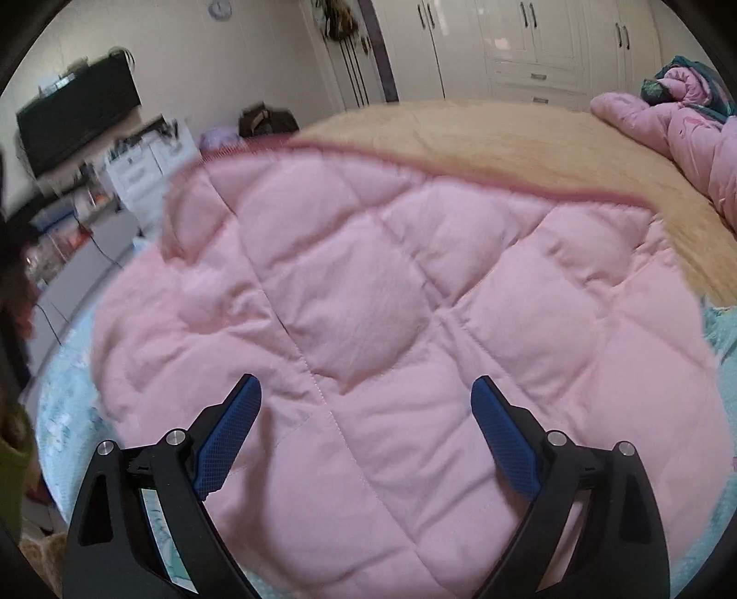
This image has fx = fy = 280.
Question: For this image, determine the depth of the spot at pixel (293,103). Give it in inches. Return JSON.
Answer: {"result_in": 85.6}

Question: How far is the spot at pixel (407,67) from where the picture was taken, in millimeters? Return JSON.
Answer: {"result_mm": 1686}

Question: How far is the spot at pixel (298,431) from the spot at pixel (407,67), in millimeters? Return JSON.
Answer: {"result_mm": 2540}

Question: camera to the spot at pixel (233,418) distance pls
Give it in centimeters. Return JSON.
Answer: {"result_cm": 8.4}

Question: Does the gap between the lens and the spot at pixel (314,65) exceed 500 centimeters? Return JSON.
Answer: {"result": false}

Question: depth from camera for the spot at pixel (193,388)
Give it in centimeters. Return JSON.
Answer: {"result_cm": 13.6}

